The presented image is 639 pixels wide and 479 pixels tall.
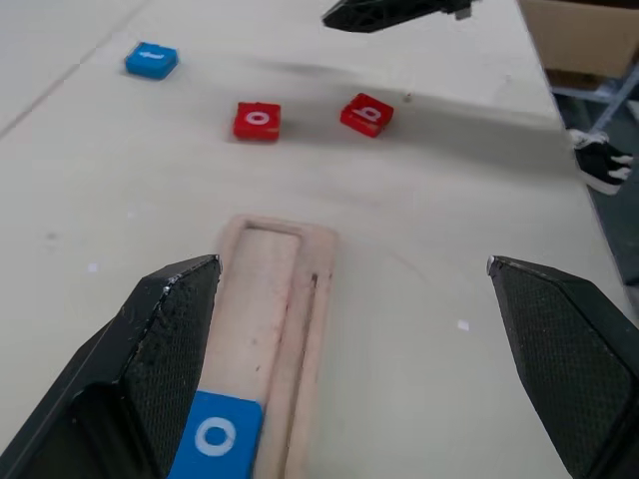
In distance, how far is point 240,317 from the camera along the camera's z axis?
18.3 centimetres

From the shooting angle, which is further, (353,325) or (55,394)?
(353,325)

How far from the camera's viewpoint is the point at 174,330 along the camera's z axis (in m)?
0.073

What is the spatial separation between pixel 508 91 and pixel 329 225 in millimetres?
236

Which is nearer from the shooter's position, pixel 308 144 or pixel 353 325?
pixel 353 325

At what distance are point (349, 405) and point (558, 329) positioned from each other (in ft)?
0.367

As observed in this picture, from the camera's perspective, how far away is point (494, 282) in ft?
0.330

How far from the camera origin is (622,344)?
0.061 meters

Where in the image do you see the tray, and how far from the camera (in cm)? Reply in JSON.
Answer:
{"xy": [269, 299], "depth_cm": 19.0}

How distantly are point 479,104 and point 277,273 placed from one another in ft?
0.779

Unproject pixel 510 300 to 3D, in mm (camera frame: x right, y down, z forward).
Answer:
(45, 14, 92)

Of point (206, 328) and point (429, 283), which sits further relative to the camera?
point (429, 283)

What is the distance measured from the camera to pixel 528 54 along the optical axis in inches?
15.62

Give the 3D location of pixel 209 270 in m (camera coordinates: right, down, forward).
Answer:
(-0.026, 0.007, 0.094)

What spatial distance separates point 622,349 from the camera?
6.1 centimetres

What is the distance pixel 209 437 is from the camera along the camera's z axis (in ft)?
0.477

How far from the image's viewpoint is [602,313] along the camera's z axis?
0.220 feet

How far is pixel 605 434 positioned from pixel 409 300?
0.140m
